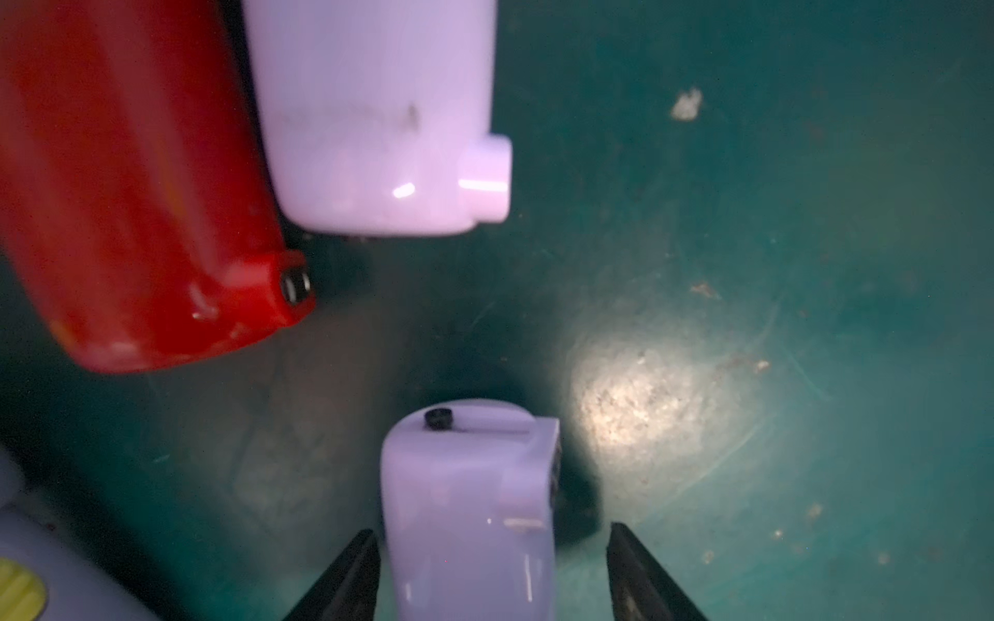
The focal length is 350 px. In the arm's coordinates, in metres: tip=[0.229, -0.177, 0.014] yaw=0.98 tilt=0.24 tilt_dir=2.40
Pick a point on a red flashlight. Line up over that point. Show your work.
Red flashlight: pixel (134, 188)
Where the gripper would land: (492, 508)
Offset right in the picture ≈ -0.052 m
Offset up in the picture ≈ 0.077 m
Picture right, in the arm's axes = (cos(yaw), sin(yaw)) = (cos(0.98), sin(0.98)) = (0.557, 0.830)
Picture up, in the arm's axes = (-sin(yaw), cos(yaw)) = (-0.830, 0.557)
Move = offset right · picture right + offset up · picture up = -0.052 · (0.557, 0.830) + 0.077 · (-0.830, 0.557) = (-0.093, 0.000) m
New position = tip + move = (0.229, -0.177) + (-0.093, 0.000) = (0.136, -0.177) m
Length of the move = √((-0.093)² + 0.000²) = 0.093 m
Lined up to begin with (within 0.02 m)? 0.093 ≥ 0.02, so no
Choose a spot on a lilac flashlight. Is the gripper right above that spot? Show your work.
Lilac flashlight: pixel (469, 510)
Where the gripper would land: (492, 508)
Offset right in the picture ≈ -0.006 m
Offset up in the picture ≈ 0.021 m
Picture right, in the arm's axes = (cos(yaw), sin(yaw)) = (cos(0.98), sin(0.98)) = (0.557, 0.830)
Picture up, in the arm's axes = (-sin(yaw), cos(yaw)) = (-0.830, 0.557)
Move = offset right · picture right + offset up · picture up = -0.006 · (0.557, 0.830) + 0.021 · (-0.830, 0.557) = (-0.021, 0.007) m
New position = tip + move = (0.229, -0.177) + (-0.021, 0.007) = (0.208, -0.170) m
Length of the move = √((-0.021)² + 0.007²) = 0.022 m
Lined up (within 0.02 m)? 0.022 ≥ 0.02, so no
